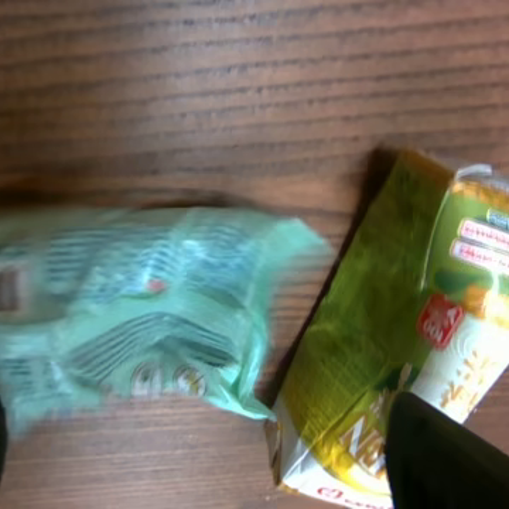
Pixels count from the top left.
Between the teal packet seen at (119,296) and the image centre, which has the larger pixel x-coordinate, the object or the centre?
The centre.
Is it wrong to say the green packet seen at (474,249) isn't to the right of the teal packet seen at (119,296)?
Yes.
